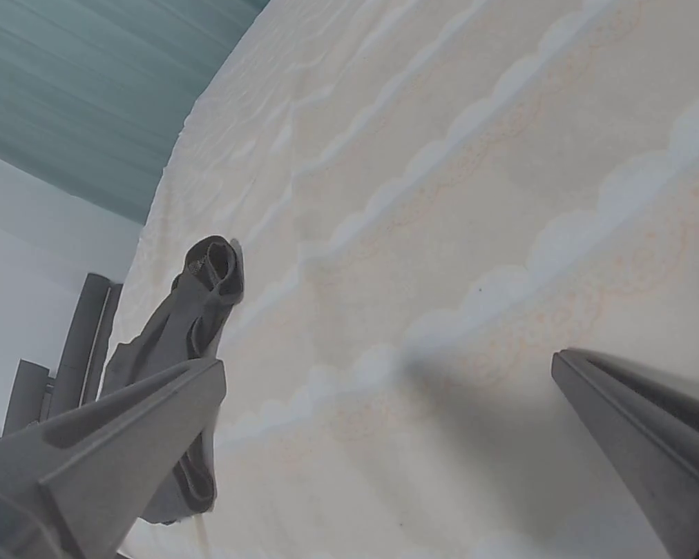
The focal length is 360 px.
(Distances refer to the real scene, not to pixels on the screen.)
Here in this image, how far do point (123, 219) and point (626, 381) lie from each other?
276.1 centimetres

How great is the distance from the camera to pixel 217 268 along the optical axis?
0.944 feet

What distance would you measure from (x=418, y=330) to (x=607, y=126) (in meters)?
0.098

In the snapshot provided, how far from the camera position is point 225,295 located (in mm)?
271

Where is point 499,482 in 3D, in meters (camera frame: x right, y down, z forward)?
(0.041, 0.061, 0.096)

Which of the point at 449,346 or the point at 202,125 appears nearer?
the point at 449,346

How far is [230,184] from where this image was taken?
39.7 cm

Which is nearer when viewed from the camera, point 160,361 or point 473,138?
point 473,138

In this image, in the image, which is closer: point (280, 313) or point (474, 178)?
point (474, 178)

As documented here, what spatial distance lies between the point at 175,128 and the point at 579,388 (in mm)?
2182

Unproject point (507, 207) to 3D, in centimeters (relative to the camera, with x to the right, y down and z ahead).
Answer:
(5.6, -2.4, 11.9)

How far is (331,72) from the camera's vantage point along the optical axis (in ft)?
0.914

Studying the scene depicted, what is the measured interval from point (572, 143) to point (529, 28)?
2.90 inches

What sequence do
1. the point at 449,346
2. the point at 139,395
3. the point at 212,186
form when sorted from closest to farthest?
the point at 139,395
the point at 449,346
the point at 212,186

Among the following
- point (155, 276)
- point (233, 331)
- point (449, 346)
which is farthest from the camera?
point (155, 276)

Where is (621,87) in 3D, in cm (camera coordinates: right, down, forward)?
(9.3, -6.0, 8.9)

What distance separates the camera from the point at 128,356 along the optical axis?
16.19 inches

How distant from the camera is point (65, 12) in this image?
1.124 m

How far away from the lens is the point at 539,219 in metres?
0.107

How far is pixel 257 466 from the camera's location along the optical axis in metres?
0.189

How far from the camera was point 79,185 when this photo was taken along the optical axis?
6.617ft

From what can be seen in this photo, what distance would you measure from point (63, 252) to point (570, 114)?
2.574m

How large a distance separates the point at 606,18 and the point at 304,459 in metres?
0.229
